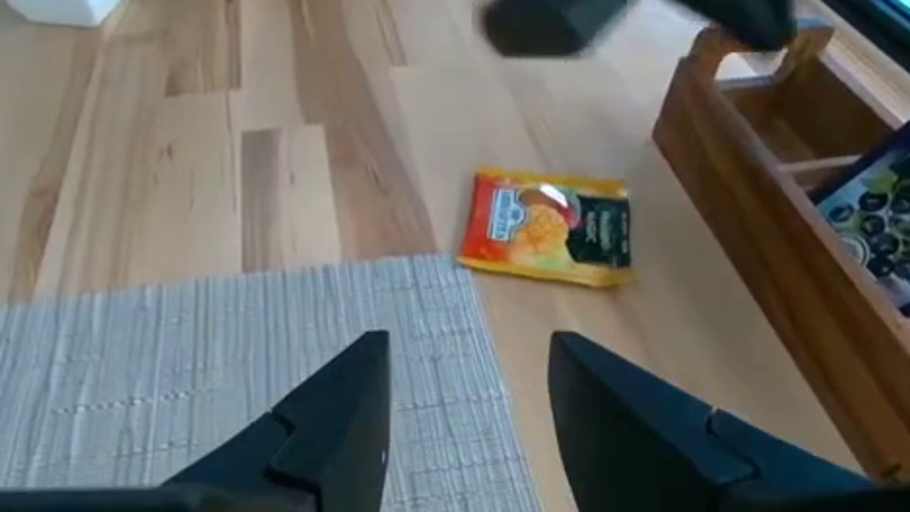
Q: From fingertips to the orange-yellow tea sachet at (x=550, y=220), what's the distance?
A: 20.0 cm
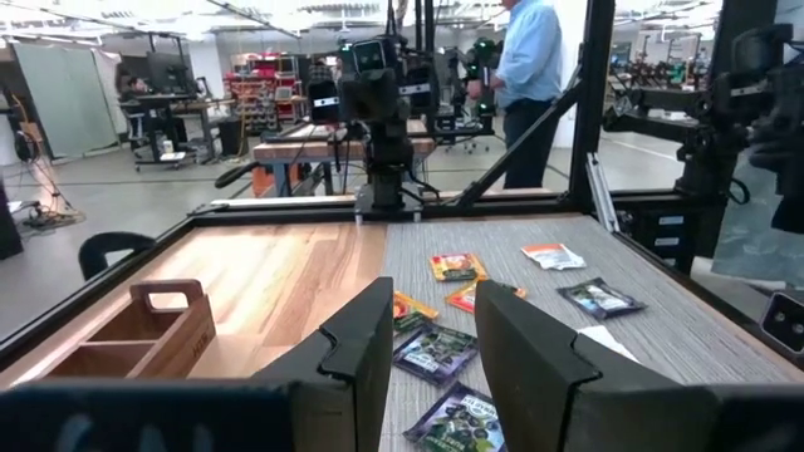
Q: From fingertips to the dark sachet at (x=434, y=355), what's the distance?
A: 28.6 cm
